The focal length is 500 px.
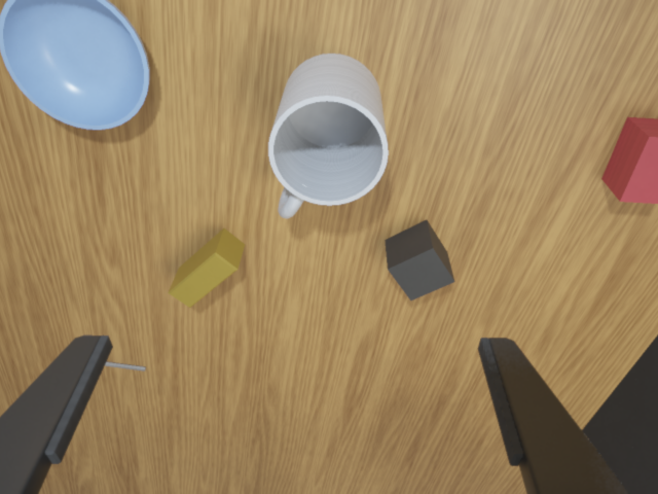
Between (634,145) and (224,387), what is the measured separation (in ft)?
1.498

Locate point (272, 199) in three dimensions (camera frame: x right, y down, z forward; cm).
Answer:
(-4.6, -3.9, 41.6)

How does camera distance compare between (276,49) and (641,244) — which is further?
(641,244)

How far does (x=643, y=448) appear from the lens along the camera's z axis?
689 millimetres

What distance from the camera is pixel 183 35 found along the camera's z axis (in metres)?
0.341

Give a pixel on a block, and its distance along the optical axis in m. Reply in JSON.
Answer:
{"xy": [418, 260], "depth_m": 0.398}

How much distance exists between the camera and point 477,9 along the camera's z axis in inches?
12.77

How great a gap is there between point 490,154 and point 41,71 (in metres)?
0.327

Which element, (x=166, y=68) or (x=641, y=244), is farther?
(x=641, y=244)

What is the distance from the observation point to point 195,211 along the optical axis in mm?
426

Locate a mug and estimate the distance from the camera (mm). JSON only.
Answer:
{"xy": [328, 134], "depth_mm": 375}

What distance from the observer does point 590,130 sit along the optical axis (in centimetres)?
37.0

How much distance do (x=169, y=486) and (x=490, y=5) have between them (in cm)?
69.5

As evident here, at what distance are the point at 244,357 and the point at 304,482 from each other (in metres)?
0.256

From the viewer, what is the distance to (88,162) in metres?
0.401

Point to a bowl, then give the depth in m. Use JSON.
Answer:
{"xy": [75, 60], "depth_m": 0.350}

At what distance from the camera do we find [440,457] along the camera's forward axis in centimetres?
63.6

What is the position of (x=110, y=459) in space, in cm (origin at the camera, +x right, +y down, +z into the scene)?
(-28.6, 27.8, 66.3)

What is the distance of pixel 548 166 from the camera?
389 millimetres
